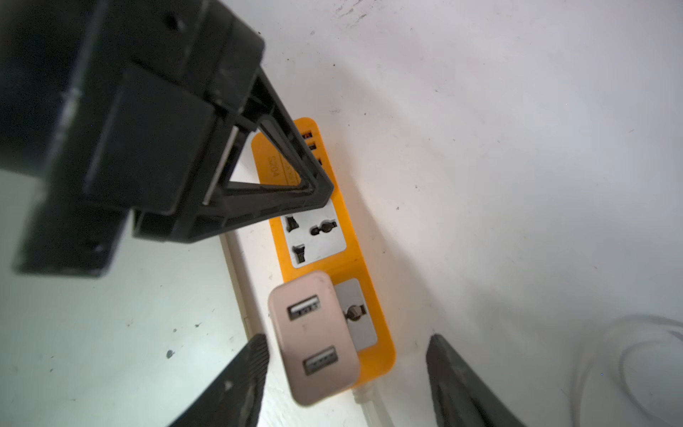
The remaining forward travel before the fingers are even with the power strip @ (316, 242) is 0.055 metres.
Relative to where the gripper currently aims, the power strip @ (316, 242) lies 0.015 metres to the left and 0.011 metres up.
